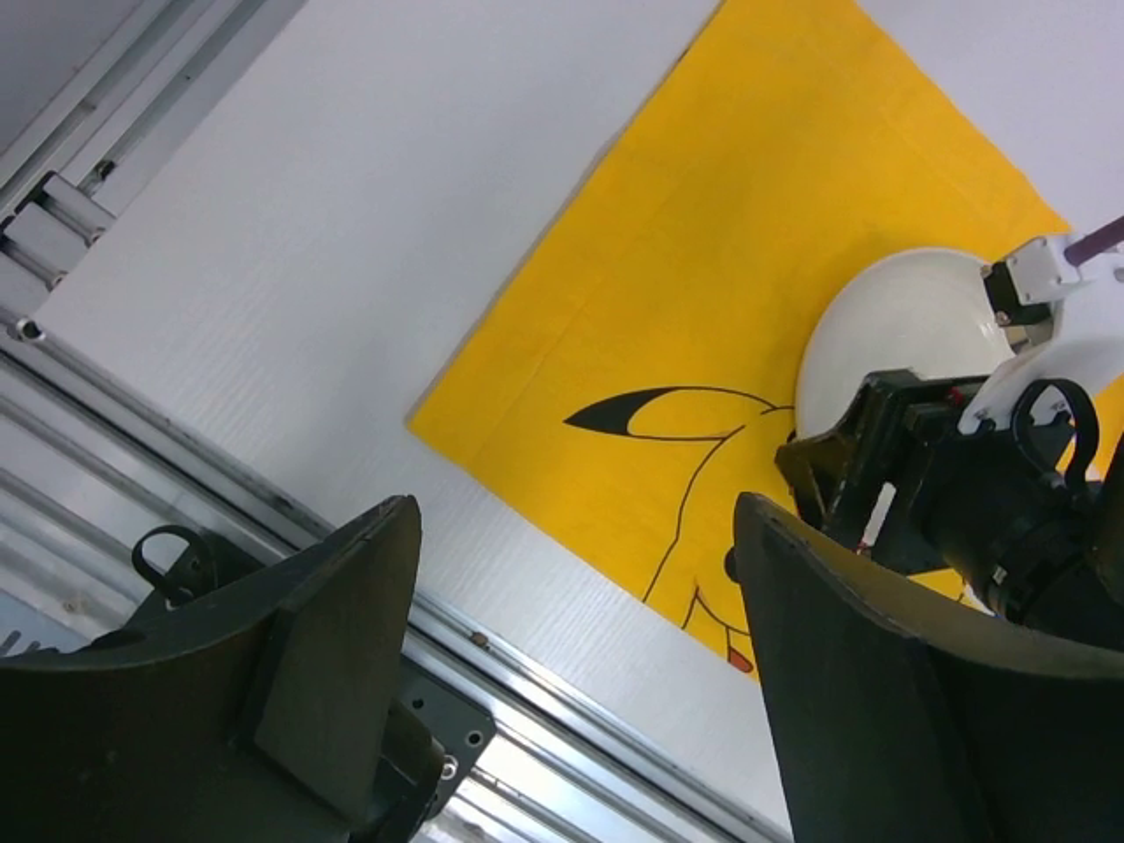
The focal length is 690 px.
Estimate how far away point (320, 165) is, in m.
0.364
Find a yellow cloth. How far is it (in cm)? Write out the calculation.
Position in the image: (794, 157)
Endpoints: (576, 552), (922, 76)
Span in pixels = sqrt((922 - 576)**2 + (552 - 76)**2) = 588 px
Actual span ~ 38.3 cm
Depth = focal length * actual span / span in pixels = 690 * 38.3 / 588 = 44.9 cm
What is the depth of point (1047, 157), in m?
0.477
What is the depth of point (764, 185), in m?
0.424
